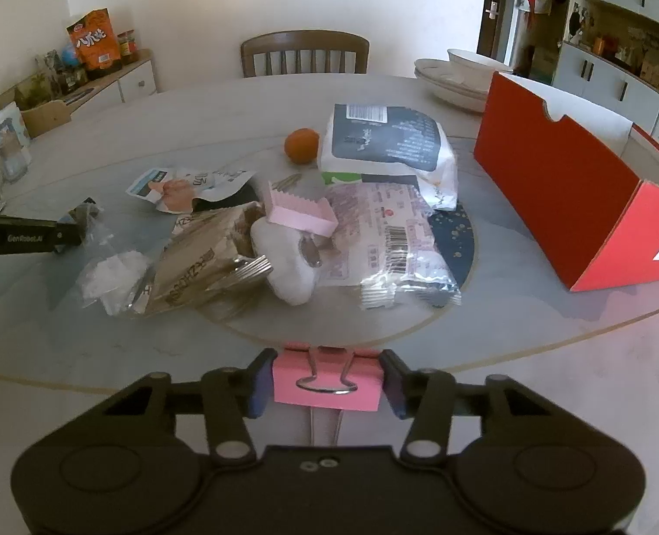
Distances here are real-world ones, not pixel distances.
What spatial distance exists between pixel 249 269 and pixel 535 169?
0.247 m

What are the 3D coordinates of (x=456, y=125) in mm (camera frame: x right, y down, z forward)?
(178, -201, 400)

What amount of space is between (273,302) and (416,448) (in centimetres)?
15.0

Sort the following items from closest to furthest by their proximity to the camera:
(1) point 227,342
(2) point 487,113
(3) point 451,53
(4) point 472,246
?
(1) point 227,342, (4) point 472,246, (2) point 487,113, (3) point 451,53

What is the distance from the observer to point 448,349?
175mm

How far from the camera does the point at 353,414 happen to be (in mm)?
150

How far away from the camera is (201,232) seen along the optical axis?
0.621ft

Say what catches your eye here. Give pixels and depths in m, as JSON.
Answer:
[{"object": "orange", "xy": [301, 145], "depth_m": 0.290}, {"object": "pink binder clip", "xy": [325, 385], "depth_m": 0.121}, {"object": "red box", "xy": [566, 193], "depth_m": 0.197}]

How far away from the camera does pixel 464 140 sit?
0.367m

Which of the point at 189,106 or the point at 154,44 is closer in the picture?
the point at 189,106

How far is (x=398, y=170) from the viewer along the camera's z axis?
0.249m

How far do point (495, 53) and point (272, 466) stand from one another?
11.194 ft

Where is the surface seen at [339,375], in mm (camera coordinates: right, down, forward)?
(4, 42, 120)

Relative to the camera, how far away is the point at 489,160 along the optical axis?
30.7cm

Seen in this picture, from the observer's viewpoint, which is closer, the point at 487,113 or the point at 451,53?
the point at 487,113

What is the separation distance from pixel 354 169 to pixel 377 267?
100 millimetres

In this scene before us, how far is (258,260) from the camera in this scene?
0.174 meters

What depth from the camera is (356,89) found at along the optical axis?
485 millimetres
